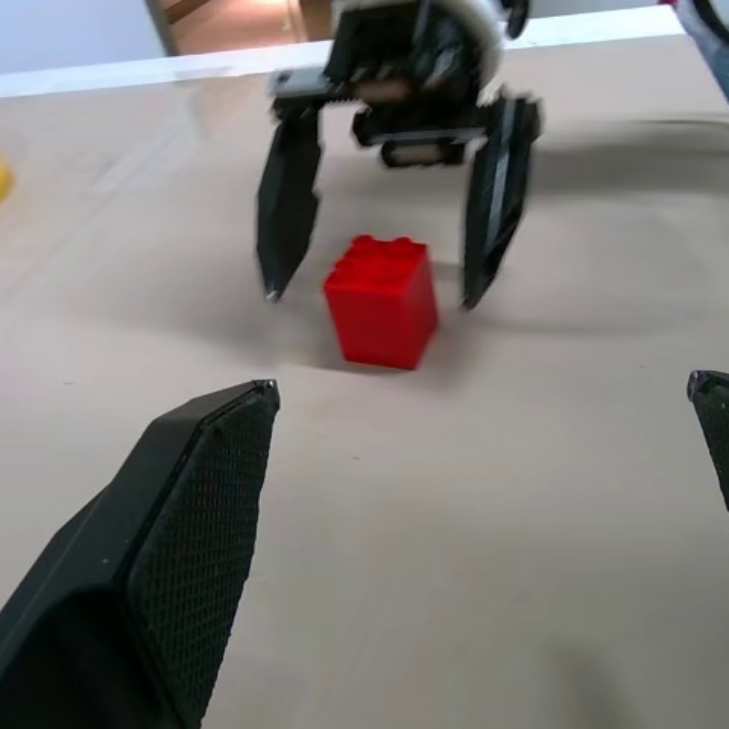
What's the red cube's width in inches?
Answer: 1.7 in
